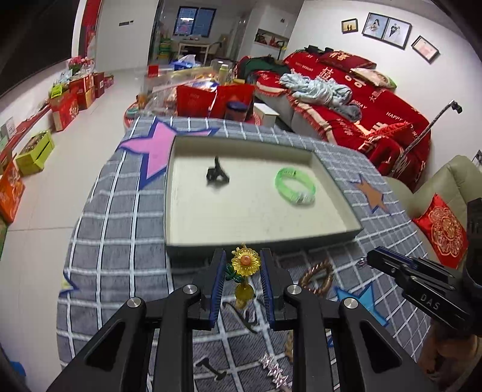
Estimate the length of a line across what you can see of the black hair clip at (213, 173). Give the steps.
Actual span ≈ 2.7 cm
Edges: (206, 178), (222, 169)
Span in pixels = √((222 − 206)² + (178 − 169)²) = 18 px
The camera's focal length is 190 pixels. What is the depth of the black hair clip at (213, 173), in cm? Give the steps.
Distance = focal length × actual span / span in pixels = 190 × 2.7 / 18 = 28.5 cm
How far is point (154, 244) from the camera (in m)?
0.195
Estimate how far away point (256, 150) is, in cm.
34.4
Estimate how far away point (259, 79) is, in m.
1.916
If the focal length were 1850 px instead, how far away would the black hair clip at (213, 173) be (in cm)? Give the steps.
Distance = focal length × actual span / span in pixels = 1850 × 2.7 / 18 = 277.5 cm
